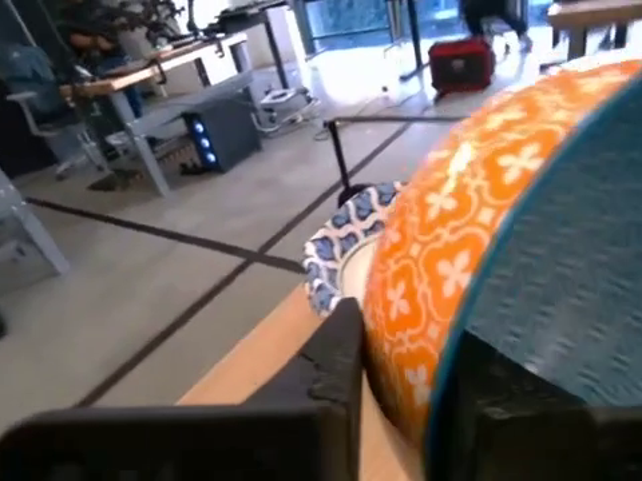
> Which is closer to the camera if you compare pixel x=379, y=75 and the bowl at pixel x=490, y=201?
The bowl at pixel x=490, y=201, by the look of it.
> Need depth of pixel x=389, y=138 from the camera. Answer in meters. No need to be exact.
Approximately 3.1 meters.
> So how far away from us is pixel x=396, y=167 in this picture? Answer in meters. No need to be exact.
2.7 meters, roughly.
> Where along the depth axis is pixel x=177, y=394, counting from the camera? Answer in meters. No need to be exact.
About 1.6 meters from the camera.
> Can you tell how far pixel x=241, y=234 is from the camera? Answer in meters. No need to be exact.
Roughly 2.5 meters.
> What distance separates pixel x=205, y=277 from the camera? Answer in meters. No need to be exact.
2.2 meters, roughly.
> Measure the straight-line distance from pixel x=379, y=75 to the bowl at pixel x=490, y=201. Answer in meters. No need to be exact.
~4.5 meters
